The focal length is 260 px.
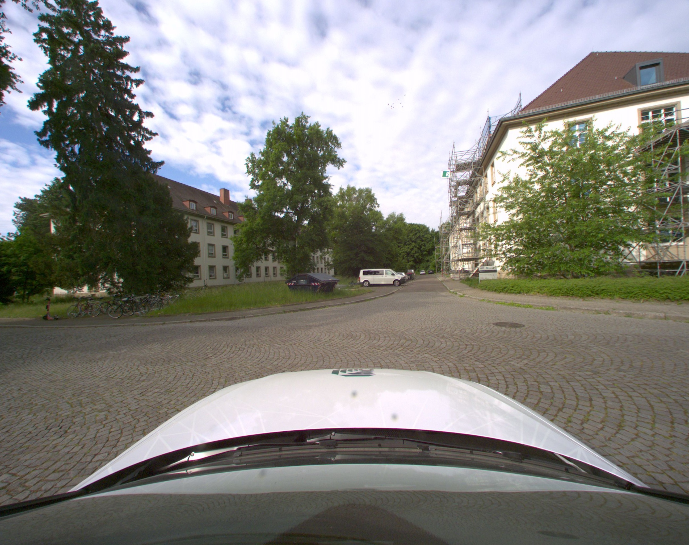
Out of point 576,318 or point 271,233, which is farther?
point 271,233

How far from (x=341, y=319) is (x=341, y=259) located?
41379 mm

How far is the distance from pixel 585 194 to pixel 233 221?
4877 cm

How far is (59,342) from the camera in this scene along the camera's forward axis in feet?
24.9

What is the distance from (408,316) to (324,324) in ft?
9.08

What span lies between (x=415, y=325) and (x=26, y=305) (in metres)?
30.0

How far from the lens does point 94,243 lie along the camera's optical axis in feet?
62.7

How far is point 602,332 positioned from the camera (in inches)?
214

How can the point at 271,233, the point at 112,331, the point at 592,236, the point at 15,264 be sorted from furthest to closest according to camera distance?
the point at 271,233
the point at 15,264
the point at 592,236
the point at 112,331

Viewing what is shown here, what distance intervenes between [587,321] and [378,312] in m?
5.87

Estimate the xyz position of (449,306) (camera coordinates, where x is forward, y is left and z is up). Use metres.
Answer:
(10.37, -4.04, -1.43)

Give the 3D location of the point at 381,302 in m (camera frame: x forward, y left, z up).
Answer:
(12.99, -1.64, -1.57)

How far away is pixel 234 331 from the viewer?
24.3ft

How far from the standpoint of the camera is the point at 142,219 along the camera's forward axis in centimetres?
2011

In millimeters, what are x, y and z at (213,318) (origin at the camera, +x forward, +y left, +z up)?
(11289, 5963, -2066)

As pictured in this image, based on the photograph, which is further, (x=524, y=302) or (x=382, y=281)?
(x=382, y=281)

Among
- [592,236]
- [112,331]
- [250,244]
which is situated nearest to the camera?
[112,331]

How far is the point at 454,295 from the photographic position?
15613mm

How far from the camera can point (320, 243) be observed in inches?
1348

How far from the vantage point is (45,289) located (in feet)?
81.3

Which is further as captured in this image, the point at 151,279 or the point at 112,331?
the point at 151,279

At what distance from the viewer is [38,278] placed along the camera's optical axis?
2323 centimetres

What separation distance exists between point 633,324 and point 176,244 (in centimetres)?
2974
